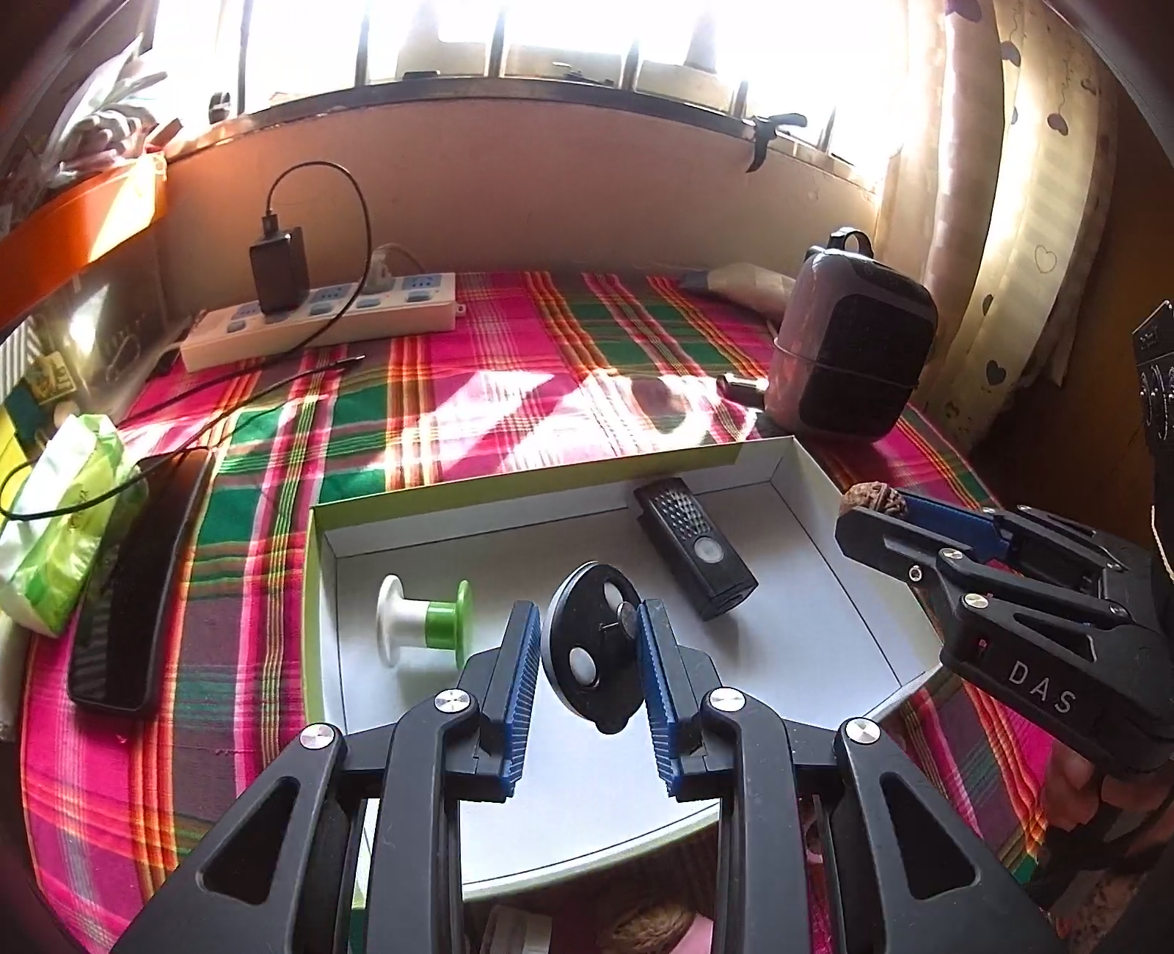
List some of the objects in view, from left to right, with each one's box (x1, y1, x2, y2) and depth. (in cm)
white power strip: [180, 273, 463, 371]; 31.1 cm
black power adapter: [249, 211, 310, 315]; 26.2 cm
white cardboard box: [303, 437, 940, 899]; 18.6 cm
green white plastic spool: [376, 575, 471, 669]; 14.0 cm
black remote control: [635, 478, 758, 620]; 18.2 cm
black portable speaker: [765, 229, 938, 440]; 23.0 cm

